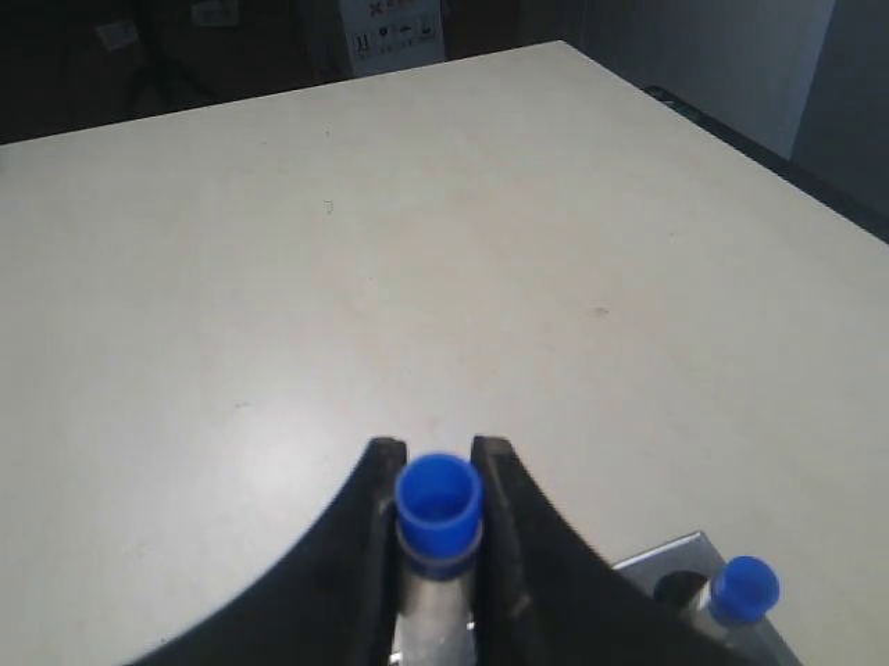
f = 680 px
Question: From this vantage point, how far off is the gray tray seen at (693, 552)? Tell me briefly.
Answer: It's 19.1 centimeters away.

